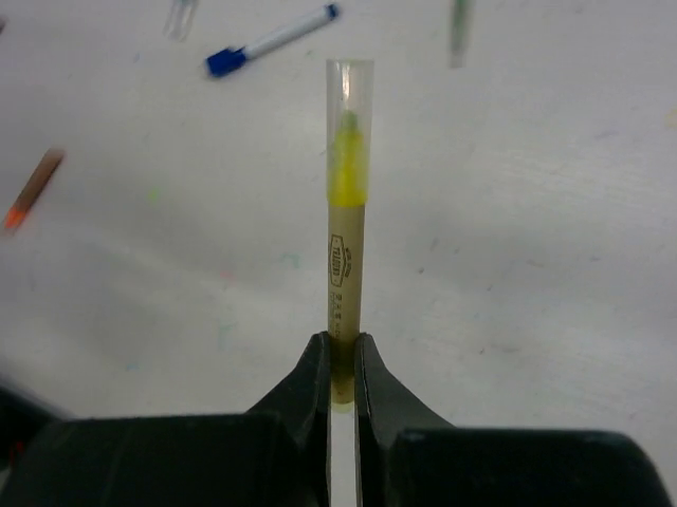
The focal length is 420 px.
- What's the distance from my viewpoint to the yellow pen @ 345,254? A rough figure will do.
- 126 mm
- What is the depth value of the orange-red pen @ 32,188? A rough figure will do.
- 393 mm
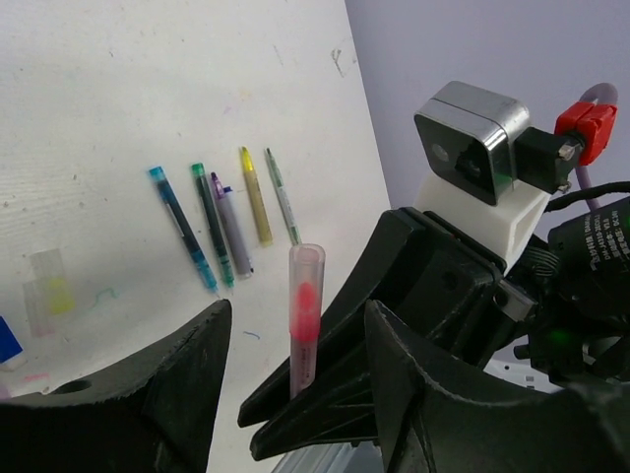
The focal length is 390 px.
- What's the distance from my viewpoint to the table @ 118,99? A rough figure will do.
- 288 mm
- What is the depth value of point 501,296? A rough figure will do.
- 160 mm
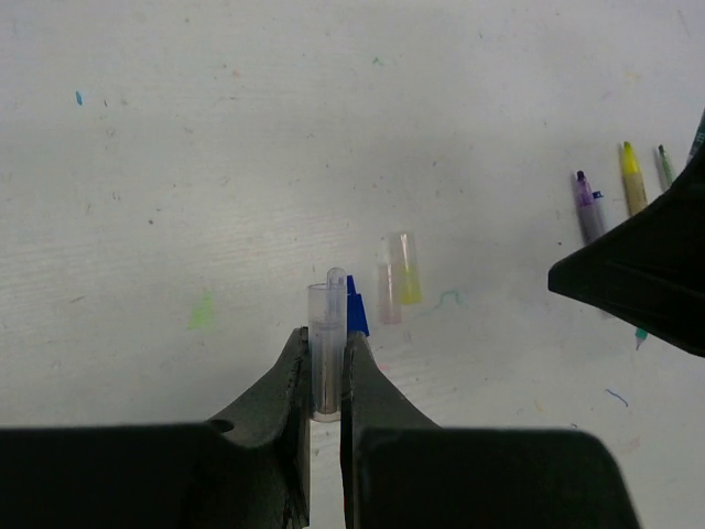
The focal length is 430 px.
- What's the distance from my viewpoint to point 99,121? A rough figure will do.
- 197 mm
- What is the depth value of point 53,74? A rough figure will do.
- 192 mm
